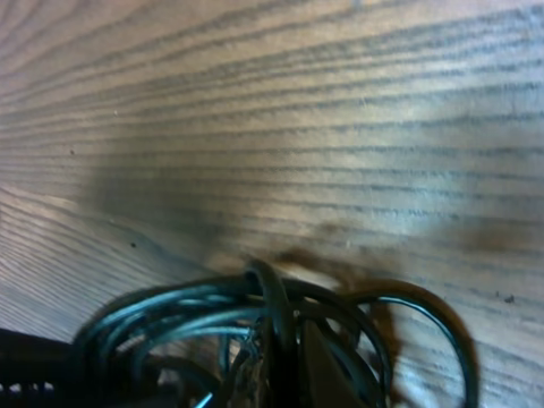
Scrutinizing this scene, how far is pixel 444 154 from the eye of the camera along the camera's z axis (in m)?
0.118

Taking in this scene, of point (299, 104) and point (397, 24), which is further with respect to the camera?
point (299, 104)

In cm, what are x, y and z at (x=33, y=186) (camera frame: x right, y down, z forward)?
(-15.2, -1.1, 24.4)

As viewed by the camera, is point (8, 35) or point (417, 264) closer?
point (417, 264)

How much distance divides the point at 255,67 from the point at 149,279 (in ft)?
0.394

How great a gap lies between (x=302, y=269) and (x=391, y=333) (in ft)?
0.137

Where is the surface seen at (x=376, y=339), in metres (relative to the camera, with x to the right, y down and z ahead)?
(0.037, 0.048, 0.128)

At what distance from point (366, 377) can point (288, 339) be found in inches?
2.50

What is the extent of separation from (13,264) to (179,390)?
0.614 feet

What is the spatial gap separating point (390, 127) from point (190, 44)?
10.0 centimetres

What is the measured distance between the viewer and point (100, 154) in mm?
207

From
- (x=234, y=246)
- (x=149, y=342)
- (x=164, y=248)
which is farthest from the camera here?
(x=164, y=248)

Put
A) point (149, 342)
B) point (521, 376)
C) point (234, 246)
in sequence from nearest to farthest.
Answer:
1. point (521, 376)
2. point (149, 342)
3. point (234, 246)

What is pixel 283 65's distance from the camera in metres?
0.146

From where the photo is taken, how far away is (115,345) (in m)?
0.135

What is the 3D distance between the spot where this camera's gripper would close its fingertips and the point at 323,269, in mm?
53

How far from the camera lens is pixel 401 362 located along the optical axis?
0.132 m

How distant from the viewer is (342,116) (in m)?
0.135

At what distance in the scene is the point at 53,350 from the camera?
0.424 feet

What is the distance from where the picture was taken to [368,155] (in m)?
0.131

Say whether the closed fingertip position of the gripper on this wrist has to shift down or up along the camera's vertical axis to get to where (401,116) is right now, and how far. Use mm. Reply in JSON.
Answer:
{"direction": "up", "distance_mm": 65}

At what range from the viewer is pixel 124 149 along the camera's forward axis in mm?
197

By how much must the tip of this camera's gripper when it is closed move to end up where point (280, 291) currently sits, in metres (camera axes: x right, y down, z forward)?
(-0.003, -0.009, 0.013)

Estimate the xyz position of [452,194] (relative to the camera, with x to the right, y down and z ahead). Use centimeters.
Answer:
(6.0, -0.3, 11.8)

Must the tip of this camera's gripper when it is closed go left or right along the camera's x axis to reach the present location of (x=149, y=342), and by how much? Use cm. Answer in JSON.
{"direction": "left", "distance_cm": 5.1}

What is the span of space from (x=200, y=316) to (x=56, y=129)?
162 mm
